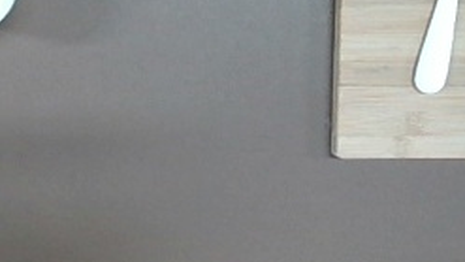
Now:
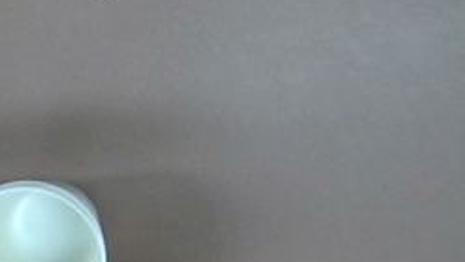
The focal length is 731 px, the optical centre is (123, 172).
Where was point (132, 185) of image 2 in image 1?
out of view
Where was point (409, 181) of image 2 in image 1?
out of view
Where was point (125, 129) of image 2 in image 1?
out of view
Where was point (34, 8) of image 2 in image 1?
out of view
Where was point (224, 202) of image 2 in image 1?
out of view
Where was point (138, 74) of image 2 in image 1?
out of view
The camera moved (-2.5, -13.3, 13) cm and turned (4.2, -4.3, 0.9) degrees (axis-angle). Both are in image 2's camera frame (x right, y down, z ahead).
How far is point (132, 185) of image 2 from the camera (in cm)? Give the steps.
Match in image 1: out of view, so can't triangulate
Depth ≈ 42.8 cm
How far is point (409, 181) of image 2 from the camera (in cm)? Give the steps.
Match in image 1: out of view, so can't triangulate
Depth ≈ 41.1 cm
